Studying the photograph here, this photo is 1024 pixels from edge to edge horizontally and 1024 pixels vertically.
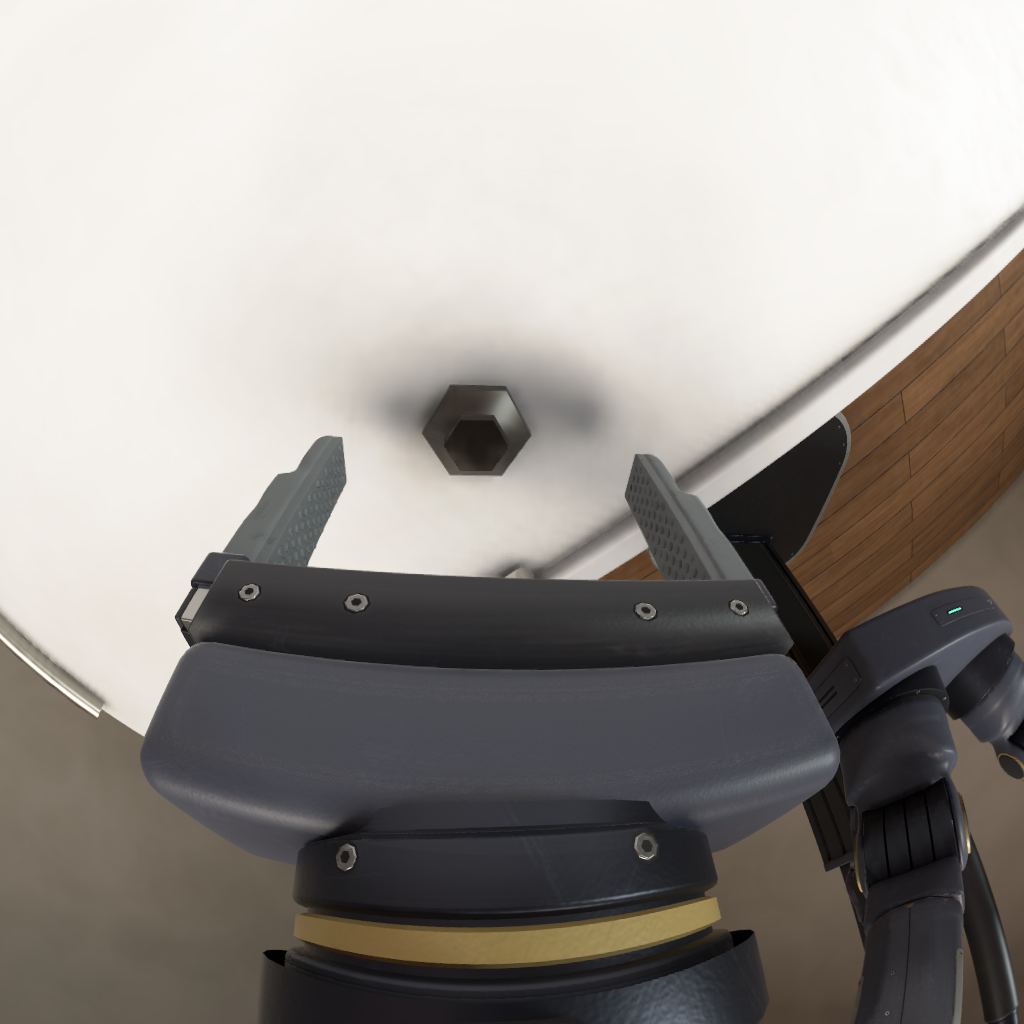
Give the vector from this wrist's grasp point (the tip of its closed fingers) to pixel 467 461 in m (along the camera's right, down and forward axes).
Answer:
(-0.011, -0.005, 0.026)

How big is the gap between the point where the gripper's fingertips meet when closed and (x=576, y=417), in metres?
0.059

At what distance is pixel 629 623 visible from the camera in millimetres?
72

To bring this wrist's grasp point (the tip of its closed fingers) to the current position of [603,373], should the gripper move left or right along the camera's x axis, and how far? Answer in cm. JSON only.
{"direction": "right", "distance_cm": 5.0}

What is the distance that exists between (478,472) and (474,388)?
0.132ft

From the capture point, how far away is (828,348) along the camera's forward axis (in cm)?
17.9

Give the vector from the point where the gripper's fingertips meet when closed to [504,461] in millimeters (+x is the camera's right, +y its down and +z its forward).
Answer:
(5, -6, 37)

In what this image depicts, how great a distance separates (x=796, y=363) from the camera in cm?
18.5

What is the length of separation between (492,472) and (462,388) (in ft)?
0.139

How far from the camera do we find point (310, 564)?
24.0 centimetres

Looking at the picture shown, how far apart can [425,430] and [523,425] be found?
1.74 inches

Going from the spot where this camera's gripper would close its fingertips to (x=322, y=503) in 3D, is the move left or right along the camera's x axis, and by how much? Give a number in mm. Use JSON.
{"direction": "left", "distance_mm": 53}

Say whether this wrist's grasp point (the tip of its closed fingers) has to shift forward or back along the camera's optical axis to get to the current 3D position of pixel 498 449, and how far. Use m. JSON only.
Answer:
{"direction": "forward", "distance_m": 0.024}

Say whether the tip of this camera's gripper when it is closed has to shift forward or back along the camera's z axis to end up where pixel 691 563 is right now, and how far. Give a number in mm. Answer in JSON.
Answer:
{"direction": "back", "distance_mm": 48}

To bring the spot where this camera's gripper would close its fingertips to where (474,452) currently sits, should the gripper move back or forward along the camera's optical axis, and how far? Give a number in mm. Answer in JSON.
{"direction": "forward", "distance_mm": 24}

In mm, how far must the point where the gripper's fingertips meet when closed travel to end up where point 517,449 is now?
39

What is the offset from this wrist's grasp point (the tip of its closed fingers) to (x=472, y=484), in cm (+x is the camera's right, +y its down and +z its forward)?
(-1.1, 0.4, 5.4)

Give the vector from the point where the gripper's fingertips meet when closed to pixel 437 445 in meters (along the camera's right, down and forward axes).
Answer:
(-0.025, -0.013, 0.030)

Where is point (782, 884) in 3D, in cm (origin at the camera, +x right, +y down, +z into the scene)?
(115.3, 158.8, 111.3)

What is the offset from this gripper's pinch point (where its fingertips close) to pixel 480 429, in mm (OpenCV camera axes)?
(-5, -17, 18)
